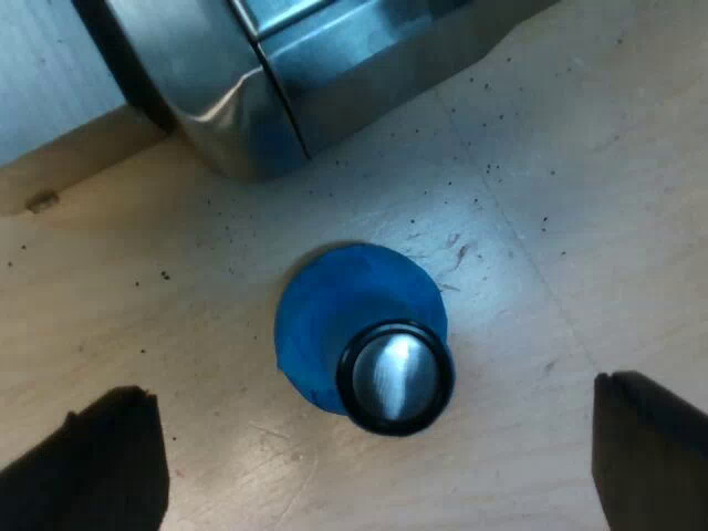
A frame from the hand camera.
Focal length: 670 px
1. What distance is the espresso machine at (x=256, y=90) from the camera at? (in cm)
Approx. 14.3 centimetres.
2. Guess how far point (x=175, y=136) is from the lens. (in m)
Approx. 0.192 metres.
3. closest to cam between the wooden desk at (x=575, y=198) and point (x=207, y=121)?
Point (x=207, y=121).
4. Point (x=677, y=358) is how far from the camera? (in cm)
Approx. 21.6 centimetres.
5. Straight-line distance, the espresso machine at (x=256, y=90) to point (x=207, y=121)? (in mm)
Approx. 13 millimetres.
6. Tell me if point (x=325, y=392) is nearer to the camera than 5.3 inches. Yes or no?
No.
